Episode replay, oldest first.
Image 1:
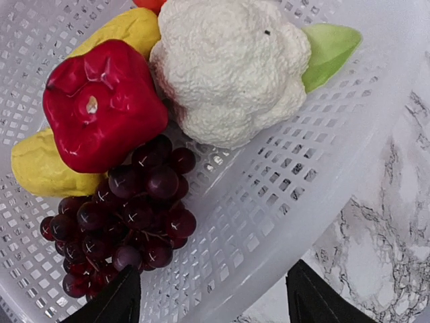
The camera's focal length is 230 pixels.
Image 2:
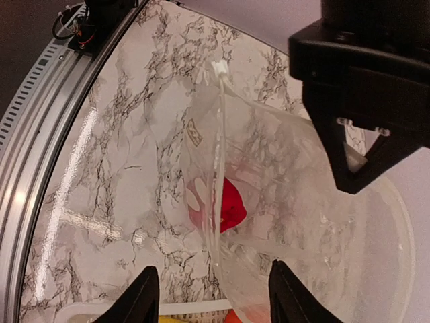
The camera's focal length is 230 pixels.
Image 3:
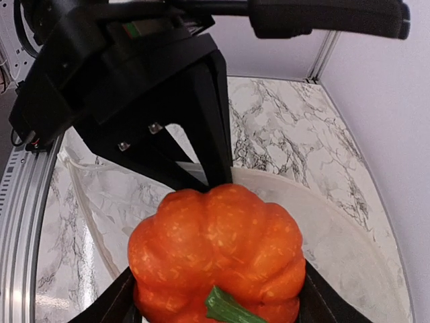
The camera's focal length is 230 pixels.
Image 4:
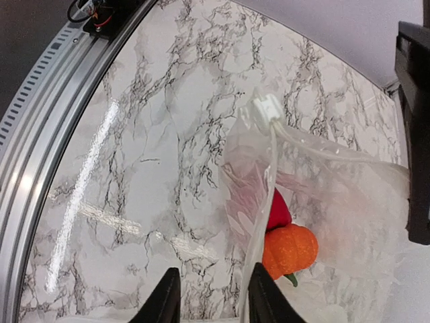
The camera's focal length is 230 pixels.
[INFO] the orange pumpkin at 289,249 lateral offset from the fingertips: Right by 8.6 cm
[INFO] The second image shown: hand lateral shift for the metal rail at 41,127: Left by 27.9 cm
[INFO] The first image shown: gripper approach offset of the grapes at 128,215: 4.3 cm
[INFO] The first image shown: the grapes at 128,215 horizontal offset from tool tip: Left by 5.0 cm
